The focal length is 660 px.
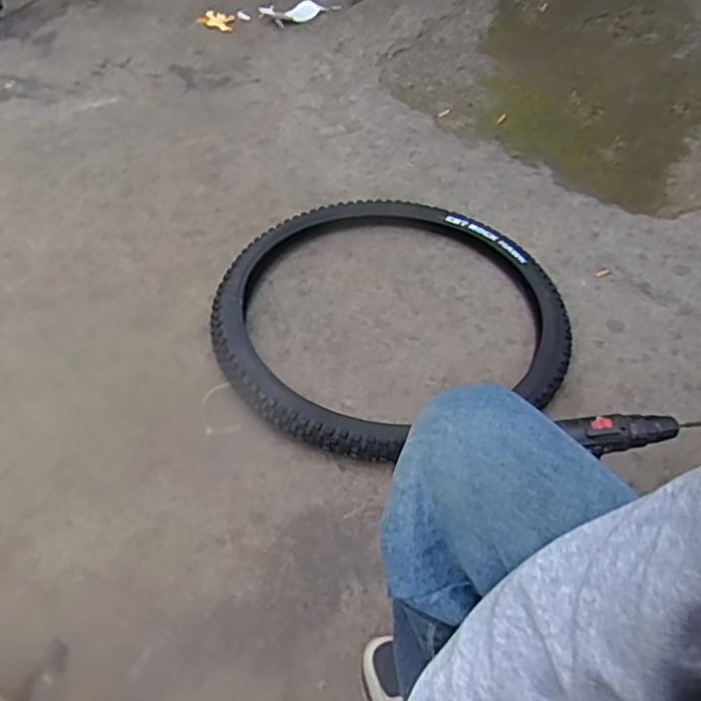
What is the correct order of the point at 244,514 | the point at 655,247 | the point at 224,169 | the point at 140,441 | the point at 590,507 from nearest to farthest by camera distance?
1. the point at 590,507
2. the point at 244,514
3. the point at 140,441
4. the point at 655,247
5. the point at 224,169

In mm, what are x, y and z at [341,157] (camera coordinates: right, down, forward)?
(-24, -516, 1732)

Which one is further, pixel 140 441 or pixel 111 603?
pixel 140 441

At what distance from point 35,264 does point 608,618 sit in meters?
1.36

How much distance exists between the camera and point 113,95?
1.92m

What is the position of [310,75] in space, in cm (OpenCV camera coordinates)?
(-12.7, -87.4, 205.1)

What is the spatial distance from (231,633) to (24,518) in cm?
36.9

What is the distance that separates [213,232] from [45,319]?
1.296 ft

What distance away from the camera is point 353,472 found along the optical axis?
106.9cm

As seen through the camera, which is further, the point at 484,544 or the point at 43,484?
the point at 43,484

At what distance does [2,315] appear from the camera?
1303 millimetres

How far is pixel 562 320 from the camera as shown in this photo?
128.6 centimetres

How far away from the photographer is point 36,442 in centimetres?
112.9

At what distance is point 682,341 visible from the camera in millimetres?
1275

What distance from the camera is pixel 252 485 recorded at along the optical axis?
106.5 centimetres

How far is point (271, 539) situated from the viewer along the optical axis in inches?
39.18

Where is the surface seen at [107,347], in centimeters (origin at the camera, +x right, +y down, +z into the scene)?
(-46.5, -0.7, 128.7)

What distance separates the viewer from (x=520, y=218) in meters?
1.51

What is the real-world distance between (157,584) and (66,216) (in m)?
0.95

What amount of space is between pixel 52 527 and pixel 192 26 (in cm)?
187.2

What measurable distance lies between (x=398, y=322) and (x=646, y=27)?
133.1 centimetres

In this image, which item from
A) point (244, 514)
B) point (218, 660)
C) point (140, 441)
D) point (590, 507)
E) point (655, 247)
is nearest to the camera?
point (590, 507)

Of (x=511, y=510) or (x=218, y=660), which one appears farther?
(x=218, y=660)
